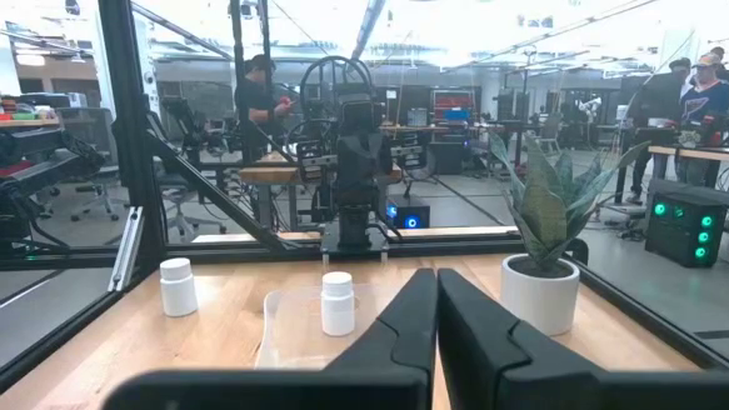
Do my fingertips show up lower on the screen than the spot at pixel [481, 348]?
no
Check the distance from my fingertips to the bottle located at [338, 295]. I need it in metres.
0.382 m
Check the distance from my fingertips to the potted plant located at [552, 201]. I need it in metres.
0.358 m
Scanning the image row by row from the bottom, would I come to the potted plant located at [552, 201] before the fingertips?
no
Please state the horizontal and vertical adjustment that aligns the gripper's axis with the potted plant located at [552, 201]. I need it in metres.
right by 0.151 m; down by 0.072 m
